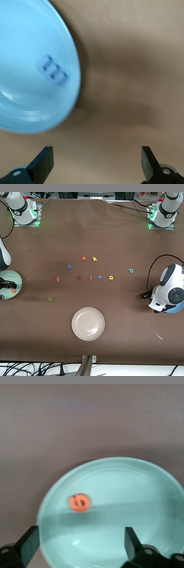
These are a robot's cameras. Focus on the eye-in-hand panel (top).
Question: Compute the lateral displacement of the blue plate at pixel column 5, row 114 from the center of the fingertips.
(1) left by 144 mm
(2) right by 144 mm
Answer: 1

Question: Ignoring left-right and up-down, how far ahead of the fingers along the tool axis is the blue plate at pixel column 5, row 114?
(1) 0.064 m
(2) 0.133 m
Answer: 1

